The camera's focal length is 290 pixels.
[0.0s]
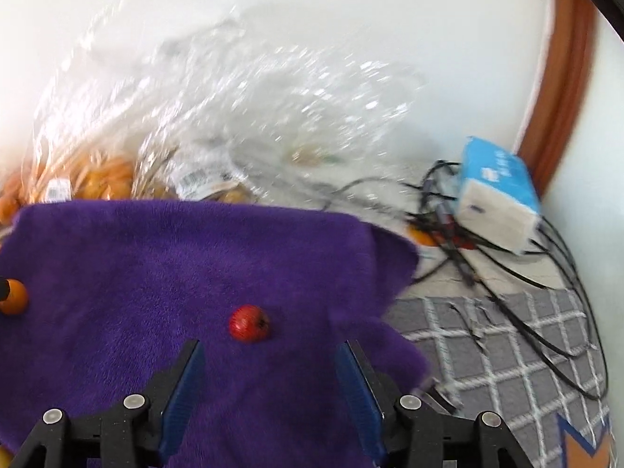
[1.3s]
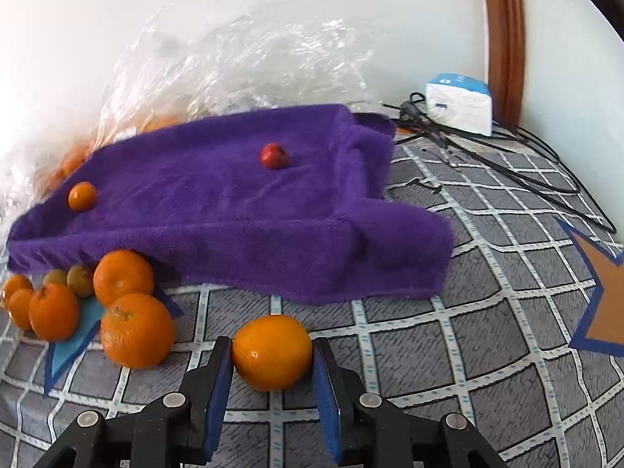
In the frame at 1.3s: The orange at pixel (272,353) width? 0.031 m
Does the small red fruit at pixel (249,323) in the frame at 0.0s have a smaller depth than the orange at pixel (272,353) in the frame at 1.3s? no
